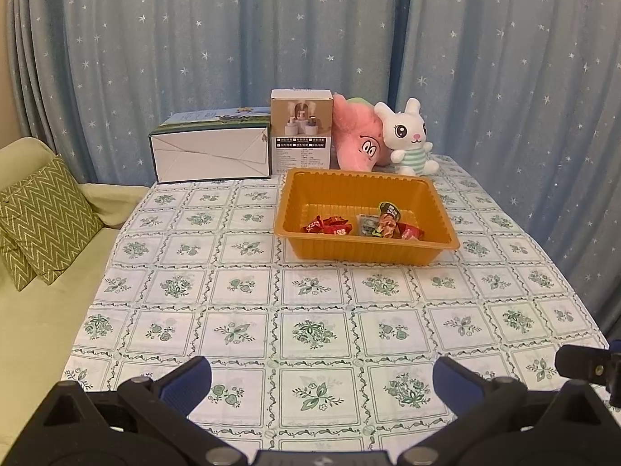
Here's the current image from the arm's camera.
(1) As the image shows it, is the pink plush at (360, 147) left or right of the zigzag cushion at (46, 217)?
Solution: right
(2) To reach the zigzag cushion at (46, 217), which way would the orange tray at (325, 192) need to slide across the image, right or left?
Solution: left
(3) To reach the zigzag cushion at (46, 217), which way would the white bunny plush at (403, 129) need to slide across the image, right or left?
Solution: left
